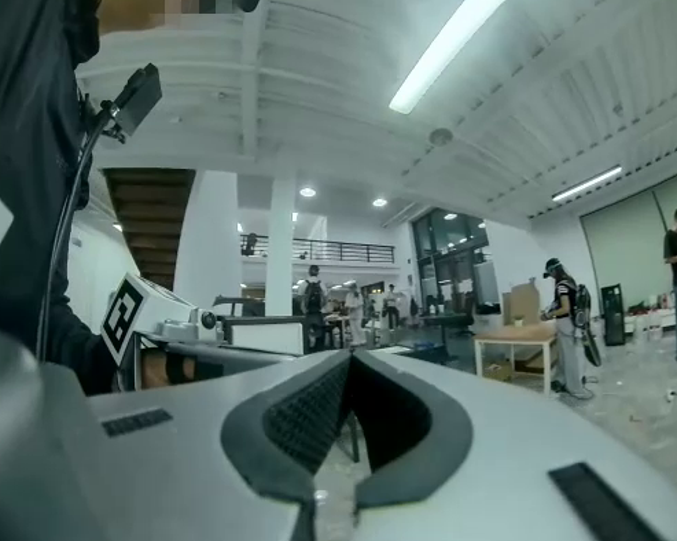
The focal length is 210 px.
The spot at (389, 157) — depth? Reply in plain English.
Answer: The depth is 7.2 feet.
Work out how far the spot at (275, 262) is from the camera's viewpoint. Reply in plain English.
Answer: Approximately 5.9 feet.
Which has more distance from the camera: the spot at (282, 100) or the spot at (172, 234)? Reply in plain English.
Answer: Farther: the spot at (172, 234)
